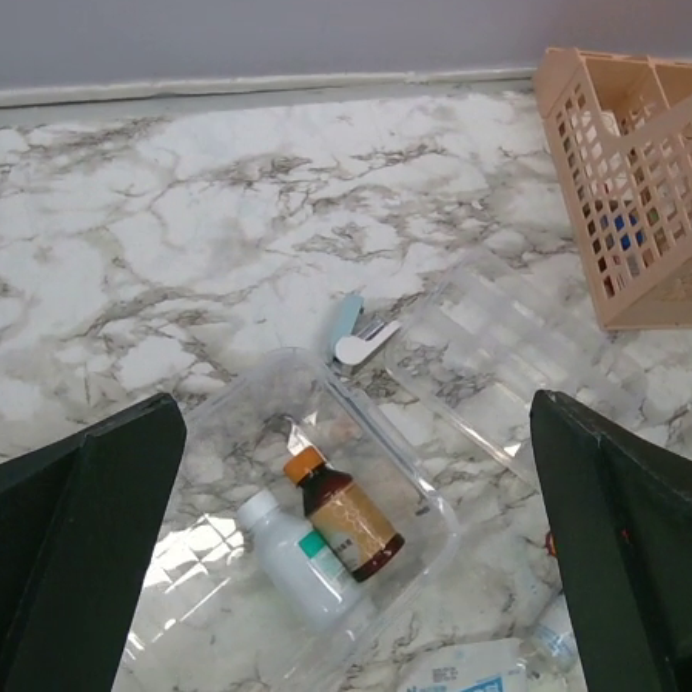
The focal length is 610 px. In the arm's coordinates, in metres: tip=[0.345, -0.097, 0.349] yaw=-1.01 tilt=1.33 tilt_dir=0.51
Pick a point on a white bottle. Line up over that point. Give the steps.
White bottle: at (305, 569)
Where the gripper would land: (286, 542)
Error right in the picture ≈ 0.014 m
Error up in the picture ≈ -0.017 m
Picture right, in the arm's axes = (cos(yaw), sin(yaw)) = (cos(-1.01), sin(-1.01)) = (0.532, -0.847)
Picture up, in the arm's axes = (-sin(yaw), cos(yaw)) = (0.847, 0.532)
Move = error right × picture right + error up × picture up = 0.014 × (0.532, -0.847) + (-0.017) × (0.847, 0.532) = (-0.007, -0.021) m
Target = tip + move = (0.345, -0.097) + (-0.007, -0.021) = (0.338, -0.118) m
Distance to move = √((-0.007)² + (-0.021)²) = 0.022 m
Lined up already (within 0.02 m)? 0.022 ≥ 0.02, so no
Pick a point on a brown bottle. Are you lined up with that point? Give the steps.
Brown bottle: at (353, 526)
Where the gripper would land: (286, 542)
Error right in the picture ≈ 0.045 m
Error up in the picture ≈ 0.010 m
Picture right, in the arm's axes = (cos(yaw), sin(yaw)) = (cos(-1.01), sin(-1.01)) = (0.532, -0.847)
Picture up, in the arm's axes = (-sin(yaw), cos(yaw)) = (0.847, 0.532)
Move = error right × picture right + error up × picture up = 0.045 × (0.532, -0.847) + 0.010 × (0.847, 0.532) = (0.032, -0.033) m
Target = tip + move = (0.345, -0.097) + (0.032, -0.033) = (0.377, -0.130) m
Distance to move = √(0.032² + (-0.033)²) = 0.046 m
Lined up (within 0.02 m)? 0.046 ≥ 0.02, so no
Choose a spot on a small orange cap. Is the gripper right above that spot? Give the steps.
Small orange cap: at (309, 460)
Where the gripper would land: (286, 542)
Error right in the picture ≈ 0.013 m
Error up in the picture ≈ 0.057 m
Picture right, in the arm's axes = (cos(yaw), sin(yaw)) = (cos(-1.01), sin(-1.01)) = (0.532, -0.847)
Picture up, in the arm's axes = (-sin(yaw), cos(yaw)) = (0.847, 0.532)
Move = error right × picture right + error up × picture up = 0.013 × (0.532, -0.847) + 0.057 × (0.847, 0.532) = (0.055, 0.019) m
Target = tip + move = (0.345, -0.097) + (0.055, 0.019) = (0.400, -0.078) m
Distance to move = √(0.055² + 0.019²) = 0.058 m
Lined up (within 0.02 m)? 0.058 ≥ 0.02, so no
